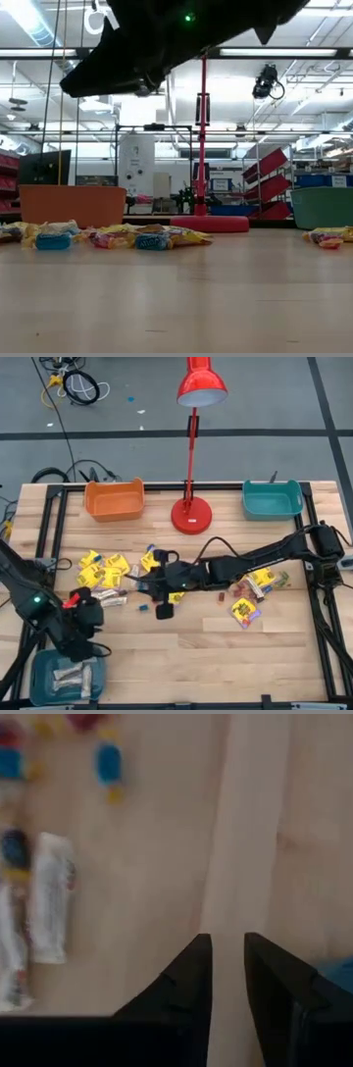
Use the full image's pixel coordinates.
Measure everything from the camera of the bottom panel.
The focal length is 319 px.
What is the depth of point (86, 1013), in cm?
20.9
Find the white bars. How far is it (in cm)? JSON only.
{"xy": [54, 905], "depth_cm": 20.2}
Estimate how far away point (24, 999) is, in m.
0.198
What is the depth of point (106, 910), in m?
0.216
